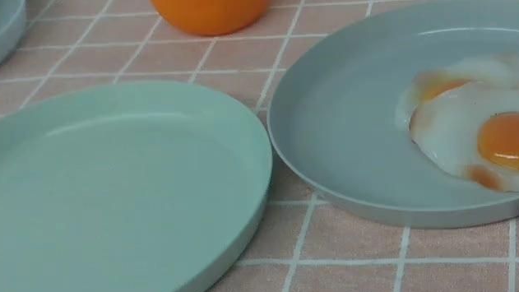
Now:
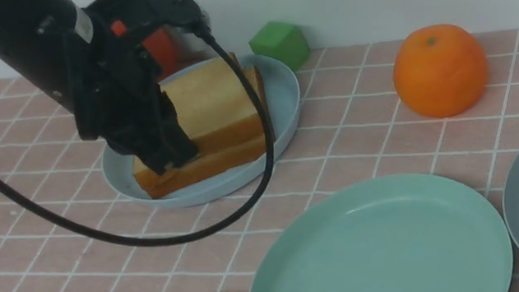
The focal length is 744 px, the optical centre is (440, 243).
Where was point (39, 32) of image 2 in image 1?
moved
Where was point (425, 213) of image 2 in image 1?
[167, 133]
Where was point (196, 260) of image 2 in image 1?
out of view
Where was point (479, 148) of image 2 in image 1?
[252, 67]
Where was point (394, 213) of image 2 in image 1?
[123, 134]
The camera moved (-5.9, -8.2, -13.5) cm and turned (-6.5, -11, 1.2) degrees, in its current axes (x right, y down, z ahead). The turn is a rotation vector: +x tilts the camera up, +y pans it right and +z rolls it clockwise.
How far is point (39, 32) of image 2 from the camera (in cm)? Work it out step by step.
Same point in image 1: it moved, so can't triangulate
Estimated depth ≈ 45.7 cm
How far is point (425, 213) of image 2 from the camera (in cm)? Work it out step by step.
Same point in image 1: (167, 133)
Lens distortion: small
With the camera's turn undone = (167, 133) rotated by (6.5, 11, -1.2) degrees = (313, 57)
Disparity in y = 57 − 213 = -156 px
Pixels from centre = 57 − 243 = -186 px
Depth = (focal length × move down − pixels from centre × move ahead) / disparity = (744 × (-8.2) − (-186) × (-13.5)) / (-156) = (-6100.8 − 2511) / (-156) = -8611.8 / (-156) = 55.2 cm
